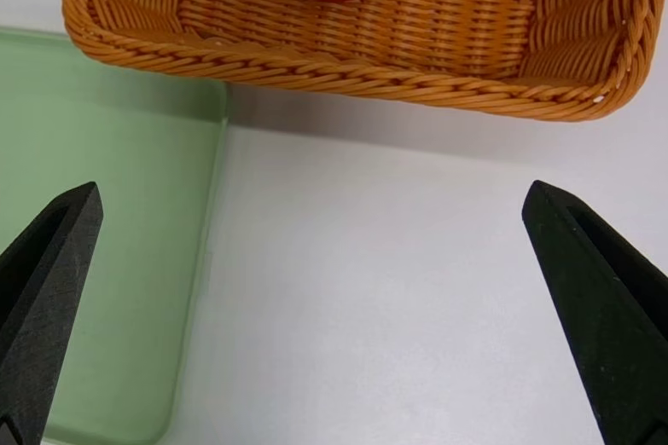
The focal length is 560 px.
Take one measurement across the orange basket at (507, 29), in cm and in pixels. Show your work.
Physical size ≈ 28.9 cm
Edges: (64, 17), (659, 17)
Apparent size = 659 − 64 = 595 px
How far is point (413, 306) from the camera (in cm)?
34.8
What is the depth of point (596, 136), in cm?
34.1
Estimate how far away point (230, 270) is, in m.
0.364
